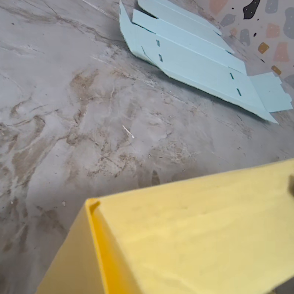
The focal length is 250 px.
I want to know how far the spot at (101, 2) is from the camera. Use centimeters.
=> 43.9cm.
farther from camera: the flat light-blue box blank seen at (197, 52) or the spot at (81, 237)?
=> The flat light-blue box blank seen at (197, 52).
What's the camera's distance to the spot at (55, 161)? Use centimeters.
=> 19.0cm.
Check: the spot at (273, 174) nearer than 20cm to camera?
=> Yes.
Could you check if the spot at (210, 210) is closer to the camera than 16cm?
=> Yes.
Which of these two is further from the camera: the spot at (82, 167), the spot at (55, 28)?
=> The spot at (55, 28).
